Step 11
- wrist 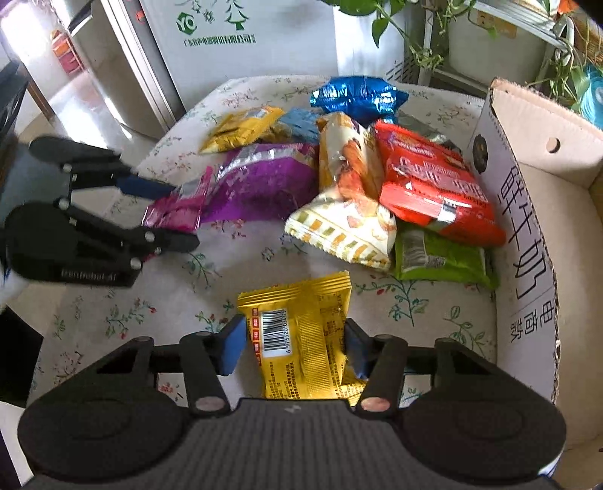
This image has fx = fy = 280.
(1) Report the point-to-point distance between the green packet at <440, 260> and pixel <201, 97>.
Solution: Measured point to point, the green packet at <440, 260> and pixel <201, 97> are 673 mm apart.
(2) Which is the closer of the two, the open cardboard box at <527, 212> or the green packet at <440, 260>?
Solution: Between the green packet at <440, 260> and the open cardboard box at <527, 212>, the nearer to the camera turns out to be the open cardboard box.
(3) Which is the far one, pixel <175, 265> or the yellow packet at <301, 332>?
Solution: Of pixel <175, 265> and the yellow packet at <301, 332>, the camera is farther from pixel <175, 265>.
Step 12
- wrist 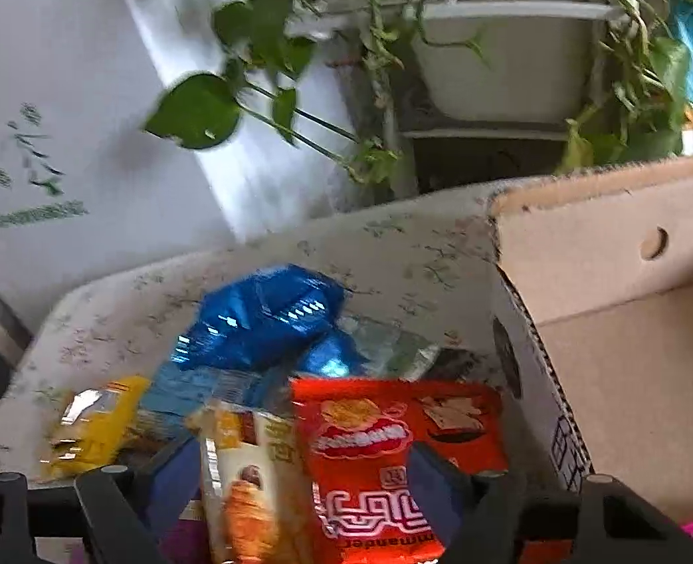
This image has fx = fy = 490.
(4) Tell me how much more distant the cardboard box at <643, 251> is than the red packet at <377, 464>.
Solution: Seen from the camera, the cardboard box at <643, 251> lies further off than the red packet at <377, 464> by about 57 mm.
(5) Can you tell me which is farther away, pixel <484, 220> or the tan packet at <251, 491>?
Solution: Between the tan packet at <251, 491> and pixel <484, 220>, the one that lies farther from the camera is pixel <484, 220>.
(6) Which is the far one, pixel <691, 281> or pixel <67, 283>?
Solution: Of pixel <691, 281> and pixel <67, 283>, the one with the larger depth is pixel <67, 283>.
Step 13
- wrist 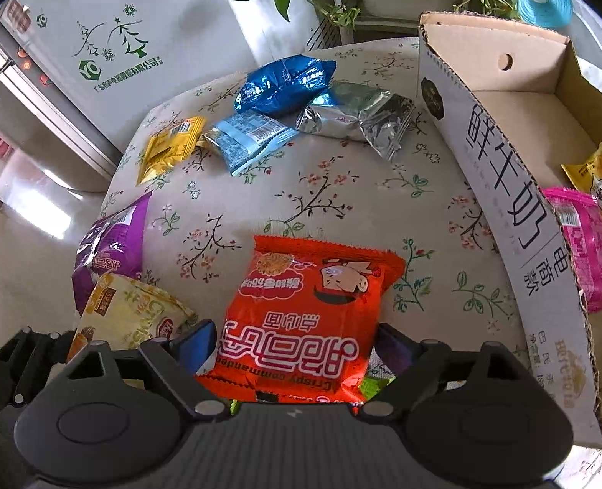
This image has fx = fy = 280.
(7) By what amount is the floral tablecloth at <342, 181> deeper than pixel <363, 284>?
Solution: Behind pixel <363, 284>, at a greater camera distance, sits the floral tablecloth at <342, 181>, by 81 mm.
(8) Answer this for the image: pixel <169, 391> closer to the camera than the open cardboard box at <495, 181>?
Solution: Yes
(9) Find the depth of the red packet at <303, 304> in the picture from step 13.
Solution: Seen from the camera, the red packet at <303, 304> in the picture from step 13 lies at a depth of 123 mm.
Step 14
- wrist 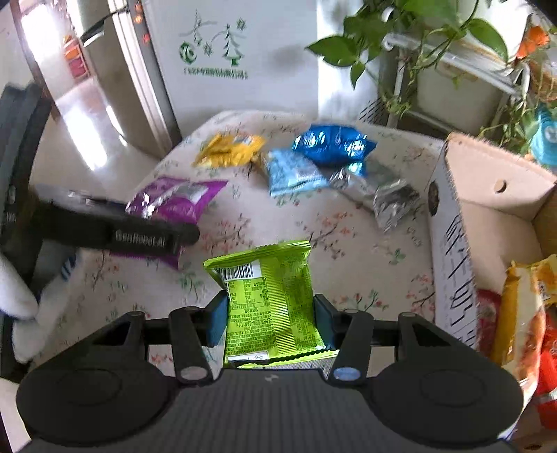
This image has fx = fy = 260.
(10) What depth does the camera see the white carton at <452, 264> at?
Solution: From the viewpoint of this photo, the white carton at <452, 264> is 166 mm away.
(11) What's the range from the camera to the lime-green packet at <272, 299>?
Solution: From the viewpoint of this photo, the lime-green packet at <272, 299> is 135 mm away.
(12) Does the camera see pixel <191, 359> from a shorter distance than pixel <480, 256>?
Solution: Yes
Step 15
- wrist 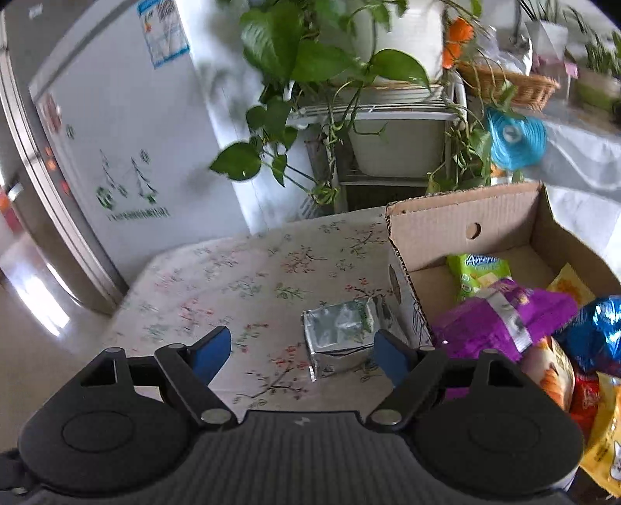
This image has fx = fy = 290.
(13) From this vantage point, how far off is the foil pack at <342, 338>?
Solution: In camera coordinates, the foil pack at <342, 338> has a depth of 224 mm.
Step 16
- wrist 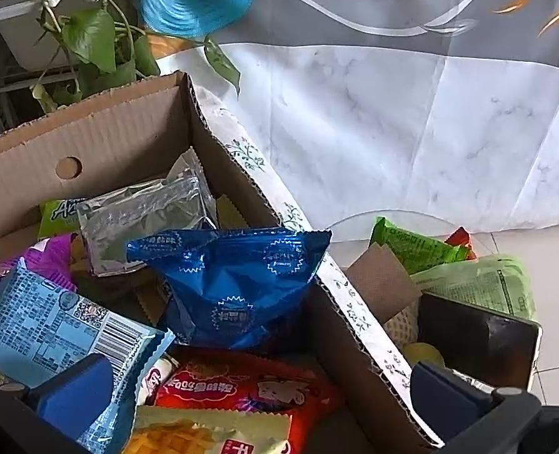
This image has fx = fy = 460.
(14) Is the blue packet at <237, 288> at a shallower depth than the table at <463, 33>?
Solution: Yes
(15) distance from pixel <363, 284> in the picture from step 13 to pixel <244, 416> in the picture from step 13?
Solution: The vector from pixel <363, 284> in the picture from step 13 to pixel <244, 416> in the picture from step 13 has a length of 86 mm.
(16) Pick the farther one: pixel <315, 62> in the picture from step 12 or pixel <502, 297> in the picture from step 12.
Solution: Comparing pixel <315, 62> in the picture from step 12 with pixel <502, 297> in the picture from step 12, the object at greater depth is pixel <315, 62> in the picture from step 12.
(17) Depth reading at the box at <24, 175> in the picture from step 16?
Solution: Relative to the camera, the box at <24, 175> in the picture from step 16 sits at a depth of 287 mm.
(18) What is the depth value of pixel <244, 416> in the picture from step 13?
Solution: Along the camera's viewing axis, pixel <244, 416> in the picture from step 13 is 51 mm out.
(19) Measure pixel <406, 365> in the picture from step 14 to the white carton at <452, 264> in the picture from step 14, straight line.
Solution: Measured point to point, pixel <406, 365> in the picture from step 14 and the white carton at <452, 264> in the picture from step 14 are 155 mm apart.
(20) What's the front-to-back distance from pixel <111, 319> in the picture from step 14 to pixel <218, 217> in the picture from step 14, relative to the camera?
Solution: Pixel <218, 217> in the picture from step 14 is more remote from the camera than pixel <111, 319> in the picture from step 14 by 64 mm.
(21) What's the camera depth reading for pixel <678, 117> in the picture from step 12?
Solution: The depth of pixel <678, 117> in the picture from step 12 is 289 mm.
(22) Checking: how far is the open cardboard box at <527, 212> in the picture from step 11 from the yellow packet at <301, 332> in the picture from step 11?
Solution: From the open cardboard box at <527, 212> in the picture from step 11 to the yellow packet at <301, 332> in the picture from step 11 it is 149 mm.
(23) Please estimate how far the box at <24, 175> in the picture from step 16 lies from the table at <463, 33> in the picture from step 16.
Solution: A string stretched from the box at <24, 175> in the picture from step 16 to the table at <463, 33> in the picture from step 16 would measure 426 mm.
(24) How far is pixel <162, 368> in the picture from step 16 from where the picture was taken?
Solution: The estimated depth of pixel <162, 368> in the picture from step 16 from the camera is 204 mm.
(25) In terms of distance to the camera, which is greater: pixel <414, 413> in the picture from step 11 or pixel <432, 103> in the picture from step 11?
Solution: Of pixel <414, 413> in the picture from step 11 and pixel <432, 103> in the picture from step 11, the camera is farther from pixel <432, 103> in the picture from step 11.
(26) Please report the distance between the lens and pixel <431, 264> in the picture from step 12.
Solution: In camera coordinates, pixel <431, 264> in the picture from step 12 has a depth of 323 mm.
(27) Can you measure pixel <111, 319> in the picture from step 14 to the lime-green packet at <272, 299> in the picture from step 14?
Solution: The vector from pixel <111, 319> in the picture from step 14 to the lime-green packet at <272, 299> in the picture from step 14 has a length of 175 mm.
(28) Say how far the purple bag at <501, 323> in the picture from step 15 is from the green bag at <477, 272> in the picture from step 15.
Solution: Between the purple bag at <501, 323> in the picture from step 15 and the green bag at <477, 272> in the picture from step 15, the distance is 127 mm.
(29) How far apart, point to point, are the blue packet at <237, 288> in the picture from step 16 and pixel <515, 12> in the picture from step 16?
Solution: The distance separating the blue packet at <237, 288> in the picture from step 16 and pixel <515, 12> in the picture from step 16 is roughly 421 mm.
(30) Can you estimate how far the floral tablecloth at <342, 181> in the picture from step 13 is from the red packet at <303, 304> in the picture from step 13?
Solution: As the crow flies, the red packet at <303, 304> in the picture from step 13 to the floral tablecloth at <342, 181> in the picture from step 13 is 114 mm.
